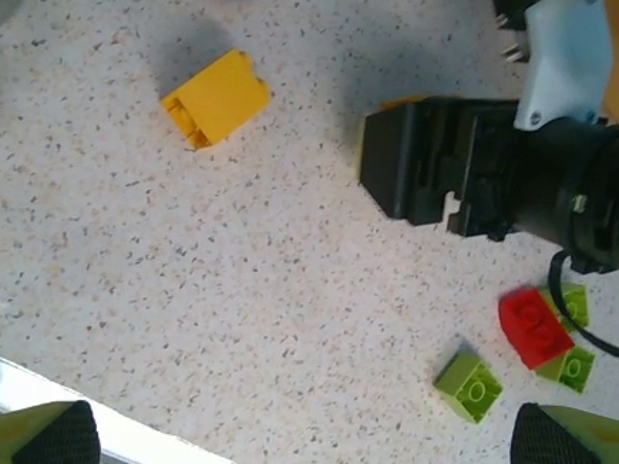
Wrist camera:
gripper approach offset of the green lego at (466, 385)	20.9 cm
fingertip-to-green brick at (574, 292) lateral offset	right 19.3 cm
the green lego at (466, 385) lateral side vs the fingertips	right
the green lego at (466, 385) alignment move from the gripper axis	right 10.5 cm, down 18.2 cm
